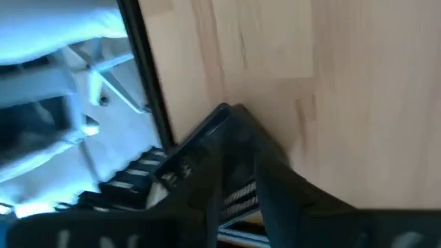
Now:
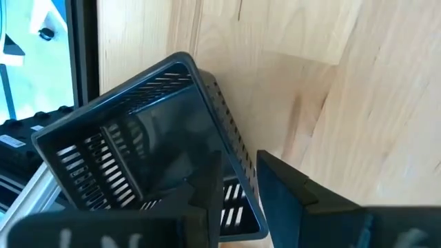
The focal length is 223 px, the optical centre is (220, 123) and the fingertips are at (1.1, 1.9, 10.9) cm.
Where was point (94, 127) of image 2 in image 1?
[181, 158]
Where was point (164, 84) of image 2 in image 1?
[215, 121]
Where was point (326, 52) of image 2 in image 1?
[304, 70]
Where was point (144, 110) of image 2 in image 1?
[206, 139]
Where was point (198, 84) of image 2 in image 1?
[236, 119]
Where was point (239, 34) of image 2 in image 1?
[250, 76]
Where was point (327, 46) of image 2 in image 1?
[303, 66]
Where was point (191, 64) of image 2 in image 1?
[229, 108]
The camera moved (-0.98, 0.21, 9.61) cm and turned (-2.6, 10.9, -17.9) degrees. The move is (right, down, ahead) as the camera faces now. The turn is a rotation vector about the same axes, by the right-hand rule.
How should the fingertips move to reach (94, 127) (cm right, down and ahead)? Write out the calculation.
In image 1: (181, 158)
Lens distortion: small
Without the rotation = (181, 158) rotated by (2.6, -10.9, 17.9) degrees = (128, 128)
Shift in x = 128 - 94 = 34 px
Pixels from centre = 128 - 220 = -92 px
Depth = (focal length × move right - pixels from centre × move ahead) / shift = (223 × (-0.98) - (-92) × 9.61) / 34 = (-218.54 - (-884.12)) / 34 = 665.58 / 34 = 19.6 cm
Right of the camera = (x - centre x) × depth / focal length = (94 - 220) × 19.6 / 223 = -11.1 cm
Down from the camera = (y - centre y) × depth / focal length = (127 - 123) × 19.6 / 223 = 0.4 cm
Offset = (right, down, depth) - fingertips = (-11.1, 0.4, 19.6) - (1.1, 1.9, 10.9) = (-12.2, -1.5, 8.7) cm
Would the fingertips close on that exact spot? no
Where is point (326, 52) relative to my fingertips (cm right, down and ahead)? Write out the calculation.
In image 1: (304, 70)
Lens distortion: small
Without the rotation = (304, 70) rotated by (2.6, -10.9, 17.9) degrees = (272, 83)
Shift in x = 272 - 326 = -54 px
Pixels from centre = 272 - 220 = 52 px
Depth = (focal length × move right - pixels from centre × move ahead) / shift = (223 × (-0.98) - 52 × 9.61) / (-54) = (-218.54 - 499.72) / (-54) = -718.26 / (-54) = 13.3 cm
Right of the camera = (x - centre x) × depth / focal length = (326 - 220) × 13.3 / 223 = 6.3 cm
Down from the camera = (y - centre y) × depth / focal length = (52 - 123) × 13.3 / 223 = -4.2 cm
Offset = (right, down, depth) - fingertips = (6.3, -4.2, 13.3) - (1.1, 1.9, 10.9) = (5.2, -6.1, 2.4) cm
Would the fingertips close on that exact spot? no
